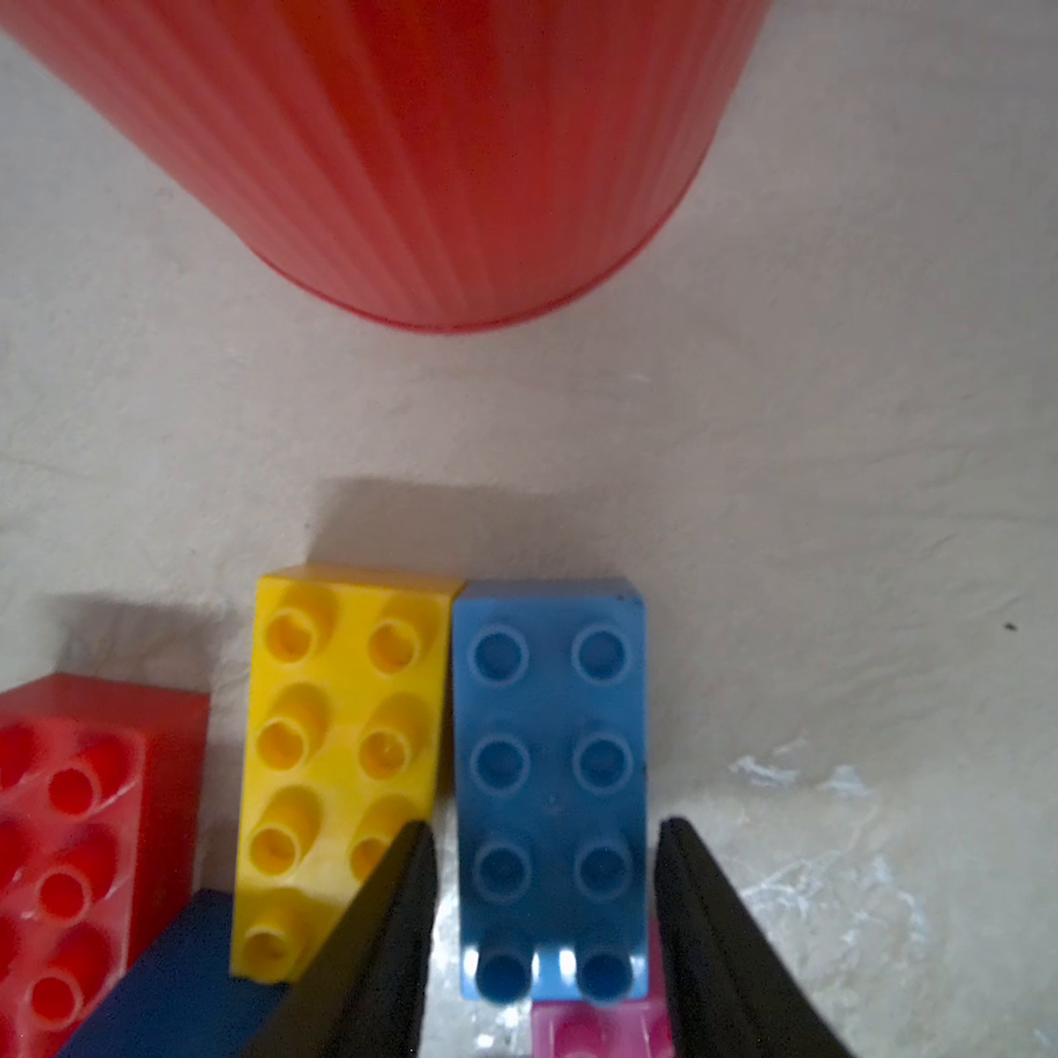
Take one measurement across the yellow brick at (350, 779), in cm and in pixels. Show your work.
True size ≈ 3.2 cm
Edge pixels: (244, 768), (435, 789)
Apparent size = √((435 − 244)² + (789 − 768)²) = 192 px
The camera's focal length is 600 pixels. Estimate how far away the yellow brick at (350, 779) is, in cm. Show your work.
Depth = focal length × true size ÷ apparent size = 600 × 3.2 ÷ 192 = 10.0 cm
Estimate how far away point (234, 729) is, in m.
0.119
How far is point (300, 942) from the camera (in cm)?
9.9
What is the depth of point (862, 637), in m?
0.119
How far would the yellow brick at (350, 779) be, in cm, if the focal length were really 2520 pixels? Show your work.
Depth = focal length × true size ÷ apparent size = 2520 × 3.2 ÷ 192 = 42.0 cm
